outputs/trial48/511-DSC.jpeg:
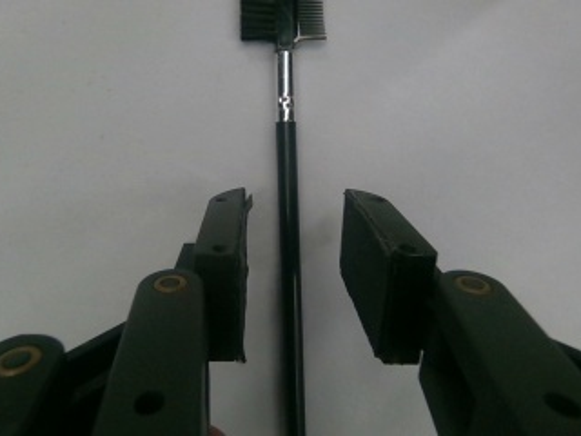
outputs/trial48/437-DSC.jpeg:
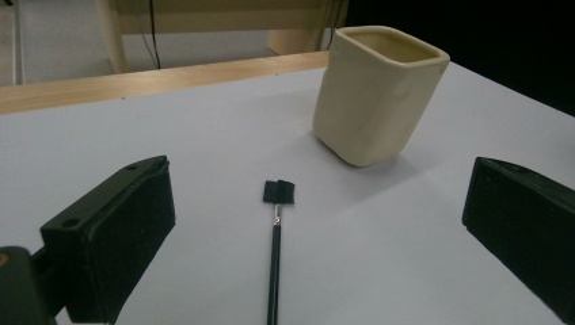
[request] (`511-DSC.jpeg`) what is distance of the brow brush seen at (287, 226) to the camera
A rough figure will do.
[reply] 5in.
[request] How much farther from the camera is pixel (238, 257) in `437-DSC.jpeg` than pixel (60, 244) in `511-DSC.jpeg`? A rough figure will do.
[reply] 3in.
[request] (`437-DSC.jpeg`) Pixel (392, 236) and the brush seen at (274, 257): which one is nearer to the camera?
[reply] The brush seen at (274, 257).
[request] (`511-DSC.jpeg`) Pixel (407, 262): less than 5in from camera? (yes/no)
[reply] Yes.
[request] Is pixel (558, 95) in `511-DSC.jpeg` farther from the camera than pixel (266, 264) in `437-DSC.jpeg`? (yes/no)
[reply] No.
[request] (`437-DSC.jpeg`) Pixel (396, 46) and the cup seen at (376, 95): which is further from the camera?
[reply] Pixel (396, 46).
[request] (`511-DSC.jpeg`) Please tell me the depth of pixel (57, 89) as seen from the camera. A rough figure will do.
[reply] 4in.
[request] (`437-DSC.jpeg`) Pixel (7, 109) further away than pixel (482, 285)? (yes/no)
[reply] Yes.
